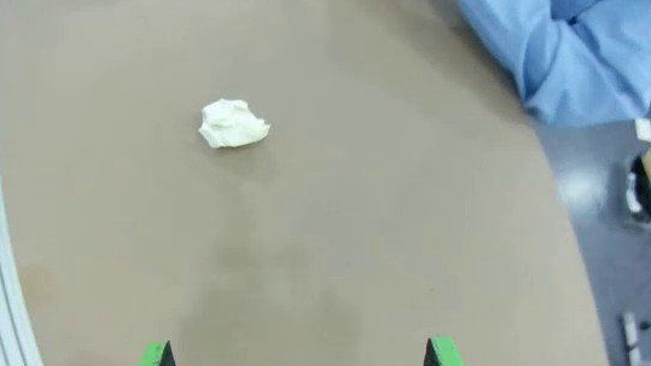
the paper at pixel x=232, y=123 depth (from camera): 42 centimetres
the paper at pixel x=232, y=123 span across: 7 centimetres
